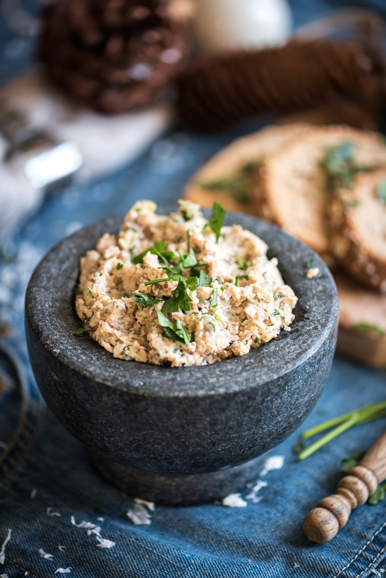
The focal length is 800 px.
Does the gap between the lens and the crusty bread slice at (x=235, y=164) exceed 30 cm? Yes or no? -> Yes
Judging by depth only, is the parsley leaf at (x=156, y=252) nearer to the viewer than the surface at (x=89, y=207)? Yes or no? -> Yes
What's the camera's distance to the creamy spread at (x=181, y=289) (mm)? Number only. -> 321
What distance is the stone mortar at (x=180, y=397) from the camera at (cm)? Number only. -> 30.4
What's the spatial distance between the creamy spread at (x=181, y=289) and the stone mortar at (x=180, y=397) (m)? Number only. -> 0.044
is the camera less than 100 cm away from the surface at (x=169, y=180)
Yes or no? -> Yes
